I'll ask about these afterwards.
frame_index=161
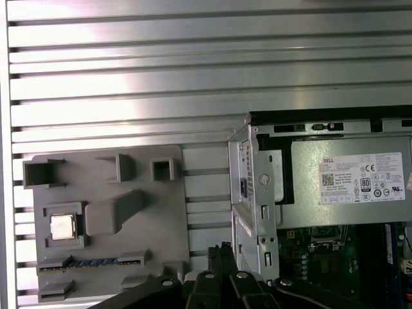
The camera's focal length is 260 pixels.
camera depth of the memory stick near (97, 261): 35.2 cm.
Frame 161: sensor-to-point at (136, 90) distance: 38.0 cm.
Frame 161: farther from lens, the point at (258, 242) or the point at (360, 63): The point at (360, 63).
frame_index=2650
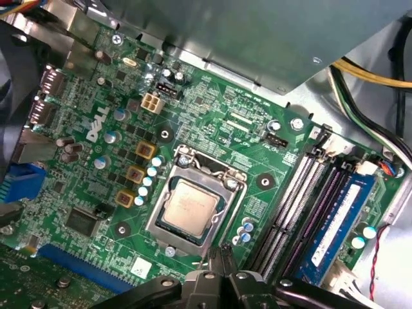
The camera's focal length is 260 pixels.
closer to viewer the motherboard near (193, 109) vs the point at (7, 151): The point at (7, 151).
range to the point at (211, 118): 17.2 cm.
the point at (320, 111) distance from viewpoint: 17.5 cm.
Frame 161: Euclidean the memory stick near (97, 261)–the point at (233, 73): 33.5 cm.
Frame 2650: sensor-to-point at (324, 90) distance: 17.3 cm.
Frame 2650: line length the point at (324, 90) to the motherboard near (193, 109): 9.1 cm.
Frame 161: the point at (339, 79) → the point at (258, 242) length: 31.1 cm.
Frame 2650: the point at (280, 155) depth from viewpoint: 17.0 cm.
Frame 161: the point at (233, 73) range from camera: 38.5 cm.
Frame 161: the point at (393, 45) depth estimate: 39.3 cm.
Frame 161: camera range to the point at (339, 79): 38.9 cm.
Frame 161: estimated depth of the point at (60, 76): 37.8 cm.
